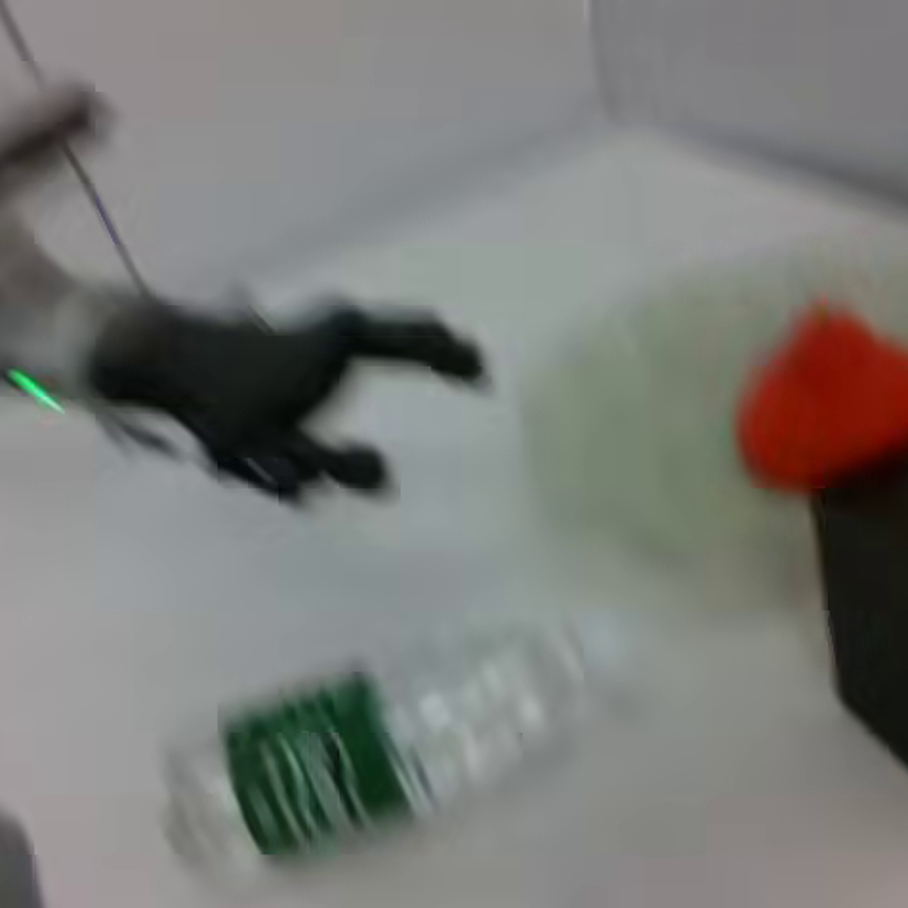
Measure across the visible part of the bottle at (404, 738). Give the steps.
True size ≈ 18.2 cm
Opposite edges: (170, 820), (615, 665)
Size in pixels = √((615 - 170)² + (820 - 665)²) = 471 px
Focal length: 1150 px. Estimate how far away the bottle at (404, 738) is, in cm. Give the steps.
Distance from the camera = focal length · true size / size in pixels = 1150 · 18.2 / 471 = 44.4 cm
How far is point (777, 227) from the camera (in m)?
0.769
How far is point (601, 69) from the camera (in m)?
0.959
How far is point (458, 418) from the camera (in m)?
0.678
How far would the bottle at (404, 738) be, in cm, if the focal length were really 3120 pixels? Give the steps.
Distance from the camera = focal length · true size / size in pixels = 3120 · 18.2 / 471 = 120.6 cm
